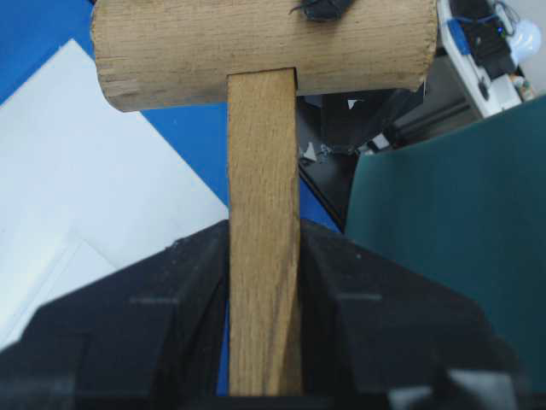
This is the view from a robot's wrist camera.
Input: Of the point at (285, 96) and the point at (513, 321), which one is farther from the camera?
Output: The point at (513, 321).
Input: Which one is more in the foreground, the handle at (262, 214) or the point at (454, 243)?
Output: The handle at (262, 214).
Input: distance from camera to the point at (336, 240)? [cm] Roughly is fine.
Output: 12cm.
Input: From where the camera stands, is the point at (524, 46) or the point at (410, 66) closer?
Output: The point at (410, 66).
